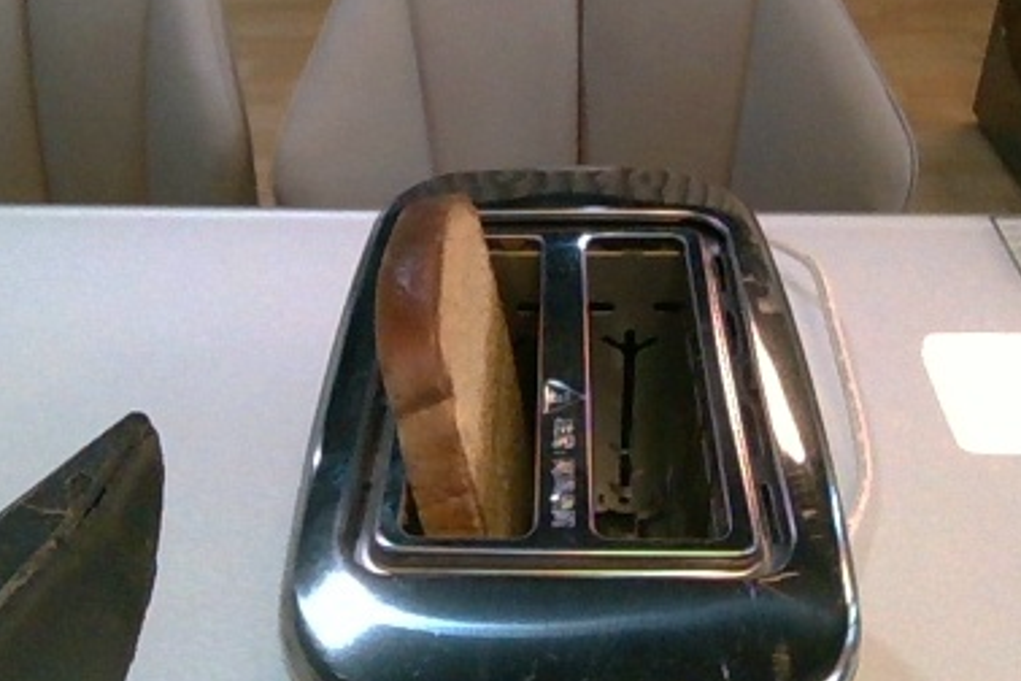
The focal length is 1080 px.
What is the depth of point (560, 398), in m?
0.326
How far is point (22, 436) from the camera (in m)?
0.590
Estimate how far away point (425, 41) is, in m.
0.874
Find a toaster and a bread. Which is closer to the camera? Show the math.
Toaster: at (606, 679), depth ≈ 24.9 cm
Bread: at (444, 347), depth ≈ 29.4 cm
Compare the depths: 24.9 < 29.4
Closer to the camera: toaster
